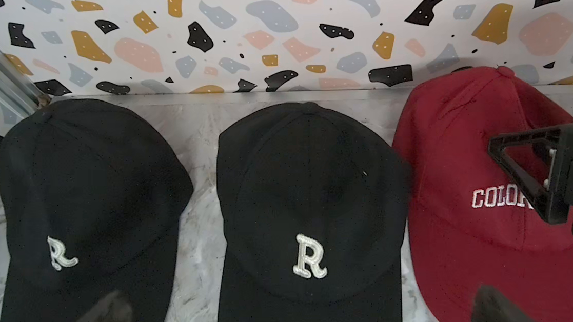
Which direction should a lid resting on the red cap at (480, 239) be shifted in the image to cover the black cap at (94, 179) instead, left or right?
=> left
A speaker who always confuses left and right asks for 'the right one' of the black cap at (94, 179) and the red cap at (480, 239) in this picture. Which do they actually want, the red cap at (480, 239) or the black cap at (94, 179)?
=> the black cap
